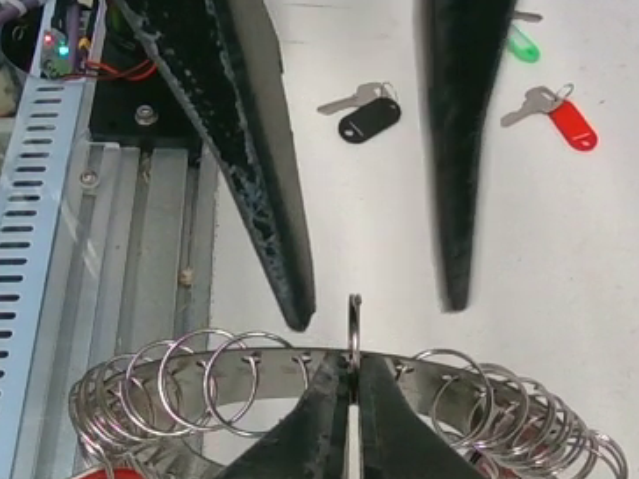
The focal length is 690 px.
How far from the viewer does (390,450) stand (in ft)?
0.294

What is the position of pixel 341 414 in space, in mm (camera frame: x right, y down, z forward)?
(4, 28, 108)

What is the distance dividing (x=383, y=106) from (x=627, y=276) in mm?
194

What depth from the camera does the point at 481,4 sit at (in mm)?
102

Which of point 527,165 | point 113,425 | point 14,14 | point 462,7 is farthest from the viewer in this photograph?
point 14,14

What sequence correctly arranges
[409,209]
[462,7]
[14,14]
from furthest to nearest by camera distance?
1. [14,14]
2. [409,209]
3. [462,7]

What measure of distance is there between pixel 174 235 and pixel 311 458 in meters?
0.332

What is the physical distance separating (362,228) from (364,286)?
40 mm

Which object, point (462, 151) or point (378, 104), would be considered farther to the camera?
point (378, 104)

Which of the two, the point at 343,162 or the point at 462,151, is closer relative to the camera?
the point at 462,151

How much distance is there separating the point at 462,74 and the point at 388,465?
0.198ft

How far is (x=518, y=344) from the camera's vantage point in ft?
1.248

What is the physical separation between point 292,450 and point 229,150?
2.00 inches

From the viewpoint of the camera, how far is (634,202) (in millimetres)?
444

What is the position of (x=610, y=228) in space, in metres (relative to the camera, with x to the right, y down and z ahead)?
(0.188, -0.007, 0.431)

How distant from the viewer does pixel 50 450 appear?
335mm

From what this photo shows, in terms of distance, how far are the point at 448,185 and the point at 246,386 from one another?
71 millimetres

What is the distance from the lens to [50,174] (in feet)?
1.394

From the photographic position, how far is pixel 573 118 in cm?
47.9

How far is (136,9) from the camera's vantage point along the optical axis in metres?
0.103

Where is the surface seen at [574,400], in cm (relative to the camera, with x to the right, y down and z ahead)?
(14.1, 8.9, 36.3)

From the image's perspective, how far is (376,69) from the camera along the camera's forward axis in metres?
0.495
